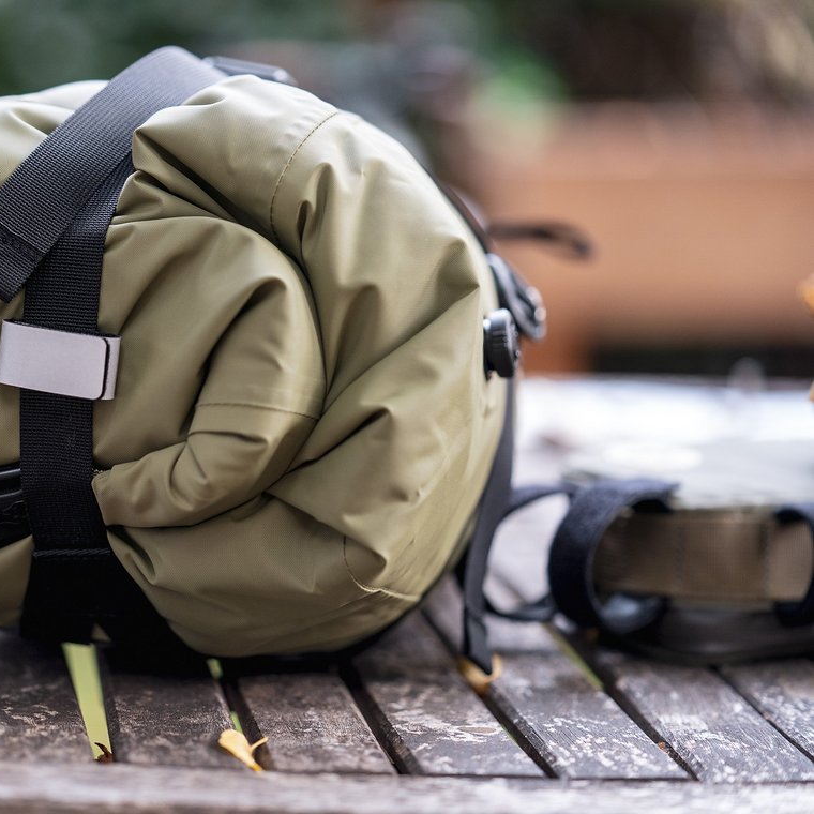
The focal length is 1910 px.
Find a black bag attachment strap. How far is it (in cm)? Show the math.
Location: (63, 316)
Edge pixels: (69, 638), (88, 102)
Apparent span = sqrt((88 - 69)^2 + (638 - 102)^2) = 536 px
True span: about 14.4 cm
Distance from the camera = focal length * true span / apparent span = 1910 * 14.4 / 536 = 51.3 cm
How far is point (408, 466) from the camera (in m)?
0.49
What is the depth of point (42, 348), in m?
0.50
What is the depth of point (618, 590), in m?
0.59
